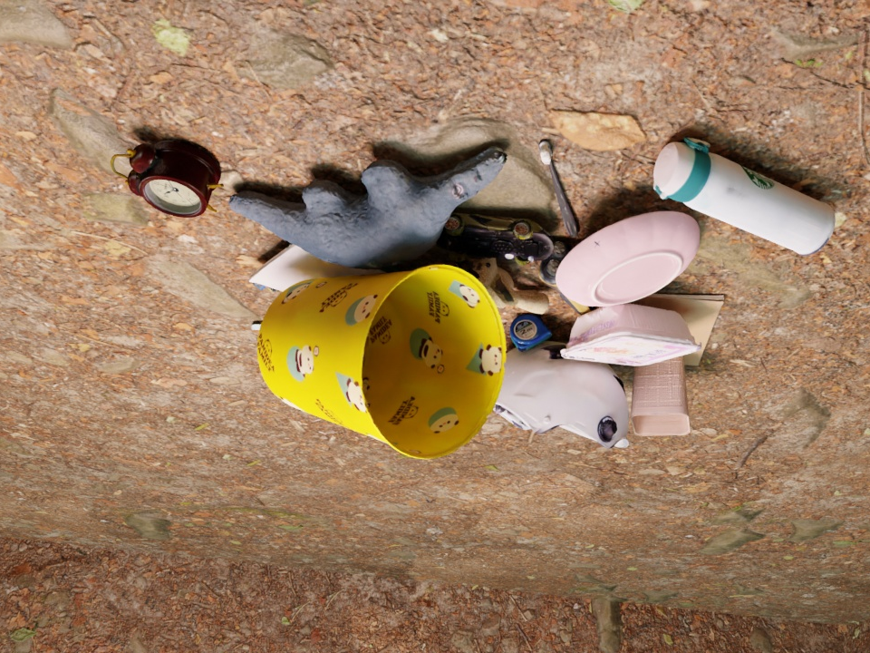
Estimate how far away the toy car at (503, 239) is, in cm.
105.3
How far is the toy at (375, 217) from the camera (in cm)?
99.4
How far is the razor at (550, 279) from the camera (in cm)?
113.8
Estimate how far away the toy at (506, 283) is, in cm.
114.5
